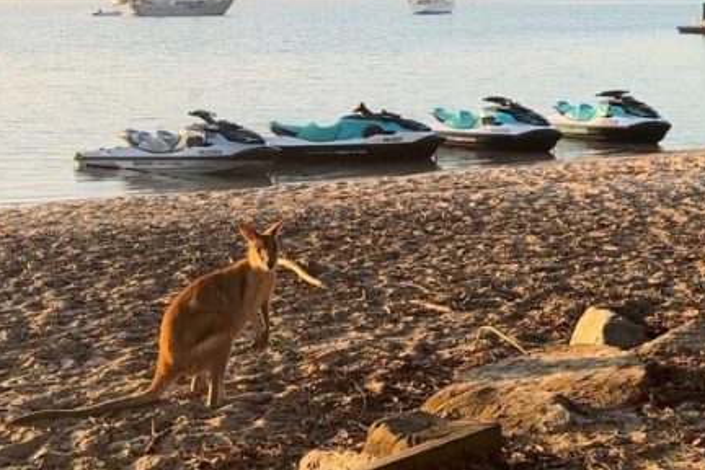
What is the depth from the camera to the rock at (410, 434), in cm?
462.1
